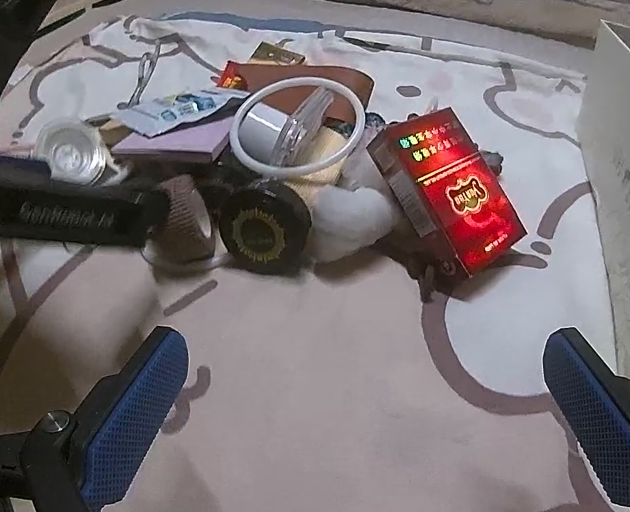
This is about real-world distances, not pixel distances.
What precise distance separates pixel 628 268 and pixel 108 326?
0.899 ft

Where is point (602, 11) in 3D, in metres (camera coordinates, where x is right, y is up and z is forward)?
(0.533, 0.452, 0.556)

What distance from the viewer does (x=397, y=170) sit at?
206 mm

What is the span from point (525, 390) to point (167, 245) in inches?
7.46

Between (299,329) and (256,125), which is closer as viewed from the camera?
(299,329)

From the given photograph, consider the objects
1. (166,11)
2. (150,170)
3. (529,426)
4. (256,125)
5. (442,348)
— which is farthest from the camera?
(166,11)

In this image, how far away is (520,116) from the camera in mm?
345

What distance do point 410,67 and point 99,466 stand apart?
1.429ft

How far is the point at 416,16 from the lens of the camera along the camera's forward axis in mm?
651

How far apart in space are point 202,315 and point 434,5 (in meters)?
0.716

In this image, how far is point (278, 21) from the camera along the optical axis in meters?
0.525

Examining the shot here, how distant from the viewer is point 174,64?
440mm

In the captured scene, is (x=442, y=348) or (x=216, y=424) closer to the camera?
(x=216, y=424)

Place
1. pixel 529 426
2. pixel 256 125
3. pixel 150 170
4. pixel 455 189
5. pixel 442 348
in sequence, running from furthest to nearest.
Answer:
1. pixel 150 170
2. pixel 256 125
3. pixel 455 189
4. pixel 442 348
5. pixel 529 426

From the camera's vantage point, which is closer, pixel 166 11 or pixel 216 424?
pixel 216 424

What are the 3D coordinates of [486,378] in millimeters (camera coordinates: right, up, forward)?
(74, -56, 171)

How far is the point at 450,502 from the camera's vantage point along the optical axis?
13.4 centimetres

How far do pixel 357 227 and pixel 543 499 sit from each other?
0.496ft

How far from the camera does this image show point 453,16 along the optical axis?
2.158ft

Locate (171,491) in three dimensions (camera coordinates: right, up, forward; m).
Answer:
(-0.059, -0.093, 0.141)

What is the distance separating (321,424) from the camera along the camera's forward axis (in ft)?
0.535

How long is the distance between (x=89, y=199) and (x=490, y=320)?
0.181m

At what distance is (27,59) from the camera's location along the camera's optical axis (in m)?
0.505
